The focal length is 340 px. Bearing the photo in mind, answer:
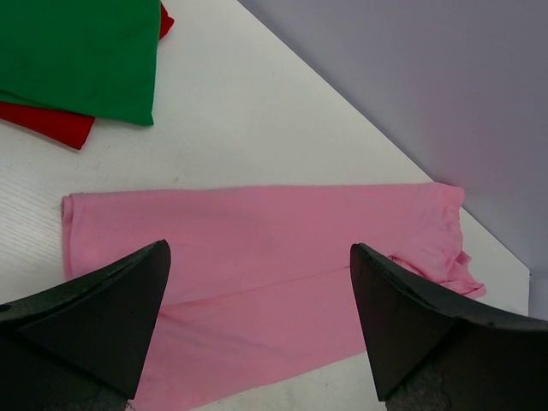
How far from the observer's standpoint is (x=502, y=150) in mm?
496

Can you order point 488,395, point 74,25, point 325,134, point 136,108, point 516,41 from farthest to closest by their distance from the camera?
point 325,134 > point 516,41 > point 136,108 > point 74,25 > point 488,395

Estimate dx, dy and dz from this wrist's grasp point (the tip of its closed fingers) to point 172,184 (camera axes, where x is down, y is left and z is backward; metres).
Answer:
(-0.042, 0.095, -0.189)

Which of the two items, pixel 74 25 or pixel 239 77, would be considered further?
pixel 239 77

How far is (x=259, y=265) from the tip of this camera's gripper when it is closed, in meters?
0.237

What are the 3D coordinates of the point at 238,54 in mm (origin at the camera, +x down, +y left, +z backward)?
(-188, 41, -406)

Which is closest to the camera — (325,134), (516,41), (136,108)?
(136,108)

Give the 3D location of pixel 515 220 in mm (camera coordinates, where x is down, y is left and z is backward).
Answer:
(22, -471, -646)

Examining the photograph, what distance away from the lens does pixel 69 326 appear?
0.077 meters

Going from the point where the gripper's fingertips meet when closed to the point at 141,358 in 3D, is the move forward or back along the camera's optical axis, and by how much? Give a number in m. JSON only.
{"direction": "back", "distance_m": 0.031}

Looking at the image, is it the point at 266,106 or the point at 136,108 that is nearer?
the point at 136,108

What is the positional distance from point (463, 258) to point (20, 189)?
63.9 cm

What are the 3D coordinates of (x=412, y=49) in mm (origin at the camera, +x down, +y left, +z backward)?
(-193, -169, -402)

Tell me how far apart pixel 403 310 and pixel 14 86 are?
288 millimetres

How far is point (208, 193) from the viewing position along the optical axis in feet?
1.179

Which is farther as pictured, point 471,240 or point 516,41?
point 471,240

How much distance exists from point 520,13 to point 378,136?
0.234 m

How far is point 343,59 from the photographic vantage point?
1.477ft

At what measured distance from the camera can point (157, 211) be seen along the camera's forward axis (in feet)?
1.072

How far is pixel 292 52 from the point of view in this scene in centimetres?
45.7

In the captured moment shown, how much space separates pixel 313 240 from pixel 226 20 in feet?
0.949

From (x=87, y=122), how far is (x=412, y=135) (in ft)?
1.502

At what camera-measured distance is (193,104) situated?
36.4 centimetres

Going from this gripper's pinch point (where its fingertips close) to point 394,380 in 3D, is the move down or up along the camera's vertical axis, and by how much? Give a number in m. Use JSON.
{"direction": "down", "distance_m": 0.032}

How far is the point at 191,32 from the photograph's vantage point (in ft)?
1.230

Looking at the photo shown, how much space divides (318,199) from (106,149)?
0.259 meters

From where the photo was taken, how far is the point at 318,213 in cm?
44.3
